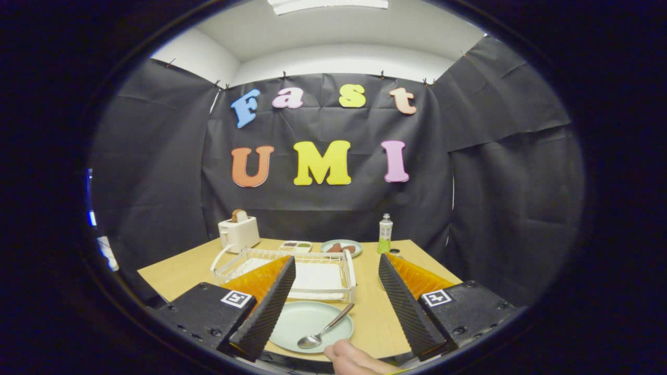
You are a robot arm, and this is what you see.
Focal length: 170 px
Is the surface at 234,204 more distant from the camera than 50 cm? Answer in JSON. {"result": true}
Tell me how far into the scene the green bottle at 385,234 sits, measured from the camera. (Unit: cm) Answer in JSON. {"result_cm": 72.0}
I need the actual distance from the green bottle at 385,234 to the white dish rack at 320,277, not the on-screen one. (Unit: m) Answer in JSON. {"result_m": 0.371}
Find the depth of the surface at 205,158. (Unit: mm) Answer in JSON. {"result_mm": 879}
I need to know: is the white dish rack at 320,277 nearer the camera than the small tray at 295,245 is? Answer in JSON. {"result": true}
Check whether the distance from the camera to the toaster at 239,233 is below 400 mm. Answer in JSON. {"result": false}
